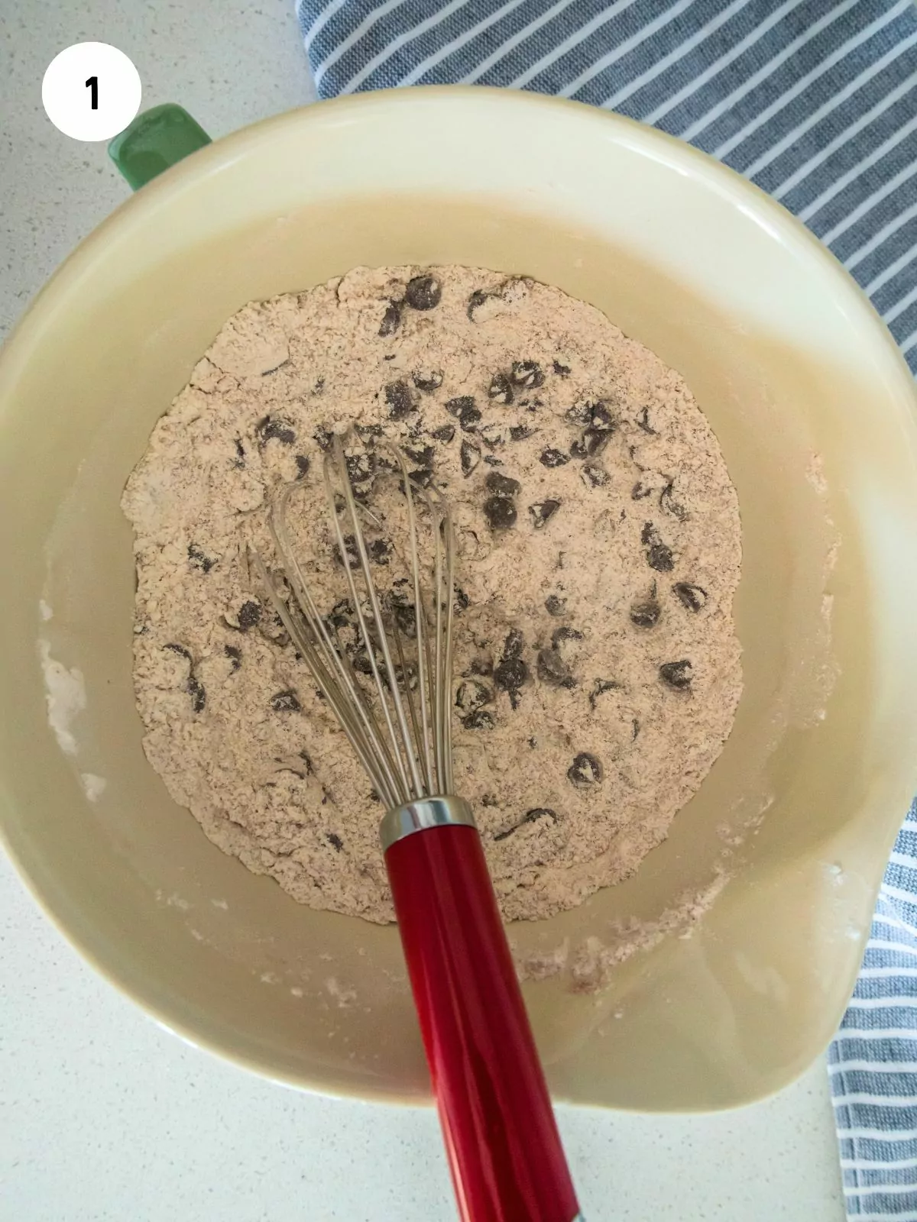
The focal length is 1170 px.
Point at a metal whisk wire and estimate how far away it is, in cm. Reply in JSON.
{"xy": [330, 665], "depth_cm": 39.5}
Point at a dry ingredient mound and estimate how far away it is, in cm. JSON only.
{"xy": [529, 580], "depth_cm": 40.3}
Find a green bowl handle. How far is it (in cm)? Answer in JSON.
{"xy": [156, 143], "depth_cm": 33.0}
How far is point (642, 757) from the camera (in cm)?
40.3
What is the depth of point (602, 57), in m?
0.413
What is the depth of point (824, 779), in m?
0.379
